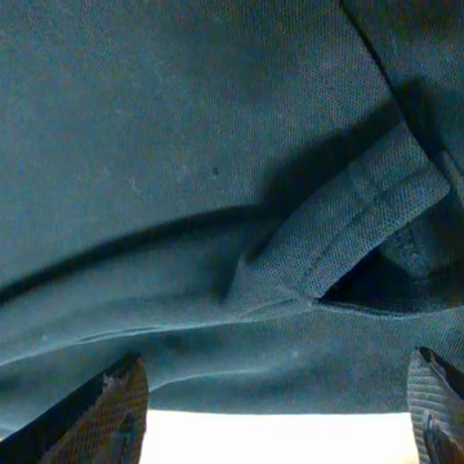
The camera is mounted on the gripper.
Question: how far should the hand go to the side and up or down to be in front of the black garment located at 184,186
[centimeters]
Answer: Left by 3.4 cm and up by 2.1 cm.

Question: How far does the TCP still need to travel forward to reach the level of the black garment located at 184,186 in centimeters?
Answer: 7.7 cm.

